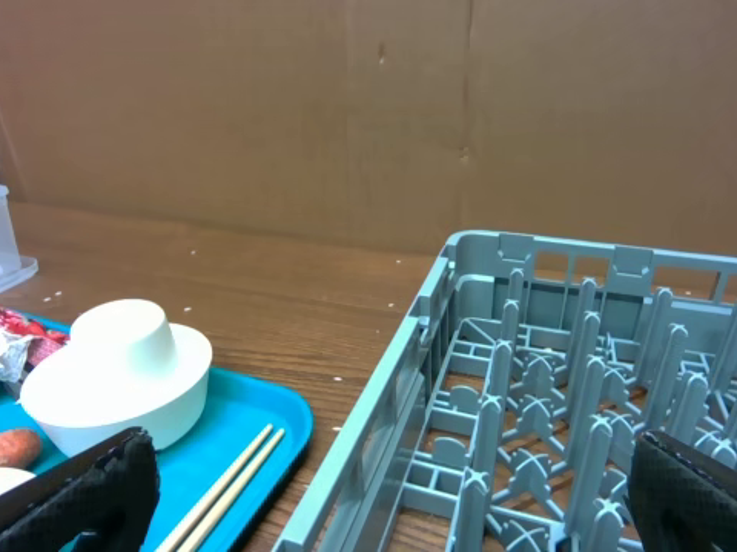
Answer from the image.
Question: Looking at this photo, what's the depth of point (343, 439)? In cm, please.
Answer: 22.0cm

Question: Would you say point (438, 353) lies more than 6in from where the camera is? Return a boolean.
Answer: true

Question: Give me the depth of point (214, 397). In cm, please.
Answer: 39.9cm

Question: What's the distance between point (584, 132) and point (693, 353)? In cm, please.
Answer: 26.0cm

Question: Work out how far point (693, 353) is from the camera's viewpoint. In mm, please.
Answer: 374mm

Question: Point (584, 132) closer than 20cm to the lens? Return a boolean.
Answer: false

